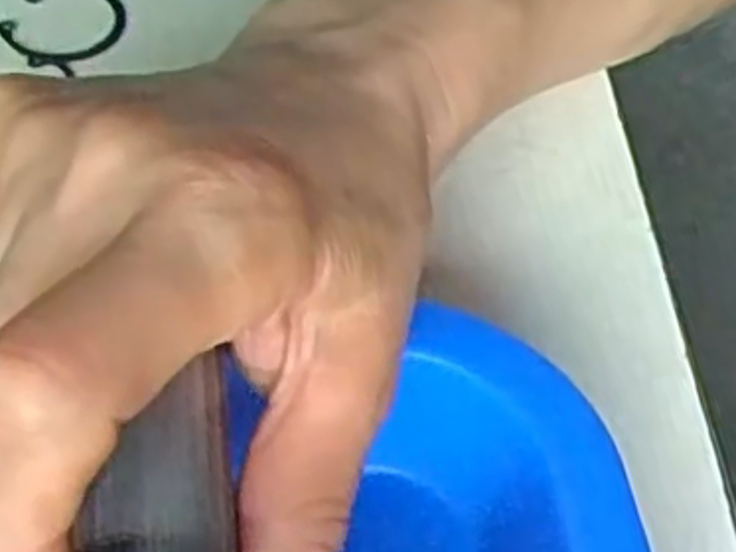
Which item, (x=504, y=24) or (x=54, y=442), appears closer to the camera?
(x=54, y=442)

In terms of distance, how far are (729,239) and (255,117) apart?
1146mm

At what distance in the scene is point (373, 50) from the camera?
23.1 cm

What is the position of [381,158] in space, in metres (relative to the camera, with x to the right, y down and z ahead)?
(0.002, -0.021, 0.207)

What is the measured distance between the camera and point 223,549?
0.179 metres

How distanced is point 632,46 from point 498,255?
7.6cm

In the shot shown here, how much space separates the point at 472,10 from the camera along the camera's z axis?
25.1 centimetres

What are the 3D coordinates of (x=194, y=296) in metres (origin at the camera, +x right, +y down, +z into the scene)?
(-0.024, 0.003, 0.157)

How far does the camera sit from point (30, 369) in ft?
0.461

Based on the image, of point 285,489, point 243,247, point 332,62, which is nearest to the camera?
point 243,247

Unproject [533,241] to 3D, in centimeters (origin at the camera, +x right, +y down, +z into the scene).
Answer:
(4.3, -0.9, 29.4)

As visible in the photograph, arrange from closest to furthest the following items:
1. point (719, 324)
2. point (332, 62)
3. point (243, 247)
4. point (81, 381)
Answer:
point (81, 381) → point (243, 247) → point (332, 62) → point (719, 324)

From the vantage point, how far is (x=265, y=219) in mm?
168

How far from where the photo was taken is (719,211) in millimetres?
1267

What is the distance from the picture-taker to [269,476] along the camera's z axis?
7.49 inches

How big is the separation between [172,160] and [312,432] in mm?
54

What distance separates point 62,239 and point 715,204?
1.185m

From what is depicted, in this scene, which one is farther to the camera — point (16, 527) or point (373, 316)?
point (373, 316)

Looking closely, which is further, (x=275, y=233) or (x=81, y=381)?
(x=275, y=233)

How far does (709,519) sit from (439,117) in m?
0.105

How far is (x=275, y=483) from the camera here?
0.189 meters

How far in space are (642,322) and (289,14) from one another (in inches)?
4.49

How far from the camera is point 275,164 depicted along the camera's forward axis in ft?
0.572
